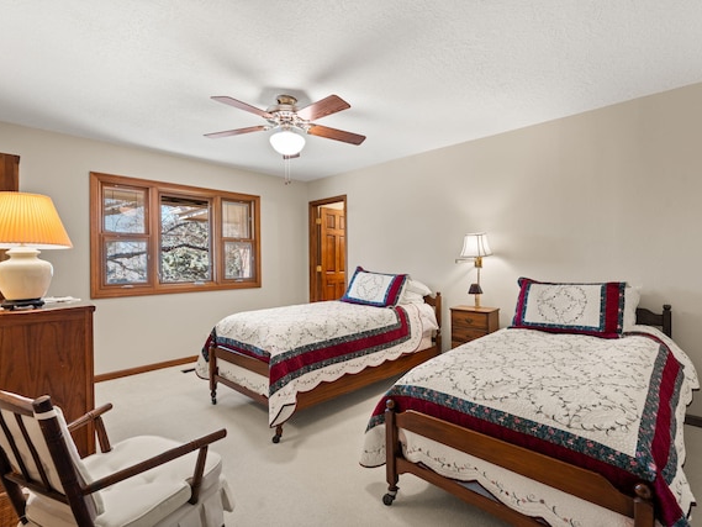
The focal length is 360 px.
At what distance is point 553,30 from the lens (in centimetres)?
199

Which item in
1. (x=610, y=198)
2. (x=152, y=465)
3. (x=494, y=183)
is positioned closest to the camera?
(x=152, y=465)

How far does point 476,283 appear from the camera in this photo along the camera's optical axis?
3813 millimetres

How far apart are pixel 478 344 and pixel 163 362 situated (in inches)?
144

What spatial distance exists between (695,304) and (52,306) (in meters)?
4.34

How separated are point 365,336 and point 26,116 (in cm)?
353

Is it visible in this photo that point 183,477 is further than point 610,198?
No

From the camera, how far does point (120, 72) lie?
2502 mm

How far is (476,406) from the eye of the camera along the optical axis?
1.61m

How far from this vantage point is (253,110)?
249 centimetres

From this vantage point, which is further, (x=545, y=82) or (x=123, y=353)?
(x=123, y=353)

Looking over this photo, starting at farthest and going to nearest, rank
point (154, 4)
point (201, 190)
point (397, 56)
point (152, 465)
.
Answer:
point (201, 190) > point (397, 56) > point (154, 4) > point (152, 465)

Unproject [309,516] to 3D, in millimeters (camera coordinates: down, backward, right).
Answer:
(1260, -1814, -205)

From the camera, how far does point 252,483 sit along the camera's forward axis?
2107 mm

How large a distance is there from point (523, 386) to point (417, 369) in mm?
563

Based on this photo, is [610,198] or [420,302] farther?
[420,302]

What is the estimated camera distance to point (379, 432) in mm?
1956

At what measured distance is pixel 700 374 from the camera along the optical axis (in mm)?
2587

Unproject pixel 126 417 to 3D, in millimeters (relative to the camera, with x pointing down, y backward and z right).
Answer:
(1239, -2991, -1794)

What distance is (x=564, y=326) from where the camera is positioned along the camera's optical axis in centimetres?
262

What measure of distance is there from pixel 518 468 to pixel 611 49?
8.04 feet

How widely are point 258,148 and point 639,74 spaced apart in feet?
11.4

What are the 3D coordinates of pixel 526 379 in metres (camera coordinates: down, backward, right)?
(0.55, -1.69, 0.84)
